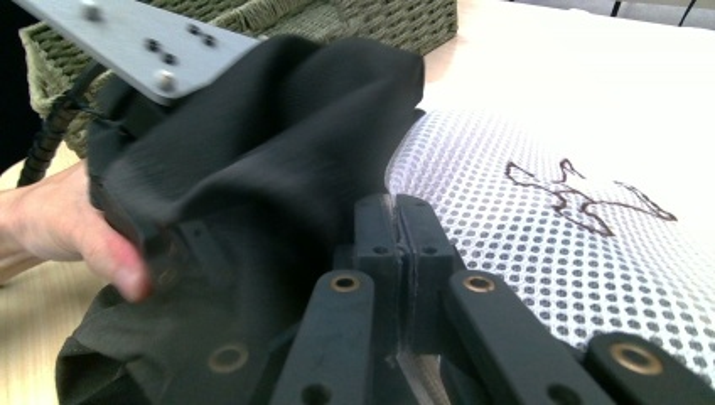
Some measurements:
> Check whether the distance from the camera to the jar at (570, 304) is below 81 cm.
I can't answer that: there isn't a jar in the photo.
> What's the distance to the basket at (378, 21) from the camera position (cm)? A rough figure will do. Use a full sentence.
The basket at (378, 21) sits 34 cm from the camera.
